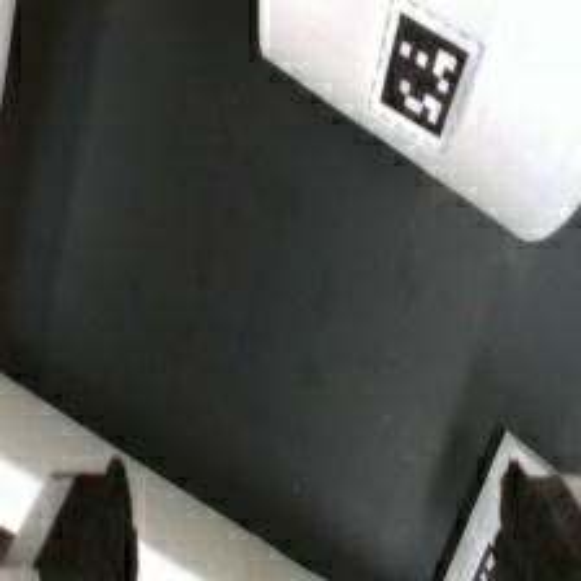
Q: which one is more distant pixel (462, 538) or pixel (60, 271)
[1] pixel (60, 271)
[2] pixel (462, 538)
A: 2
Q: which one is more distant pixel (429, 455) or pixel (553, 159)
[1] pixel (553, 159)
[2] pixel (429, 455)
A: 2
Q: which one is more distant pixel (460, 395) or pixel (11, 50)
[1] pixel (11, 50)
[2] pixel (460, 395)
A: 2
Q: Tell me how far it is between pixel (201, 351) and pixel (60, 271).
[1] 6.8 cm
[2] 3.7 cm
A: 1
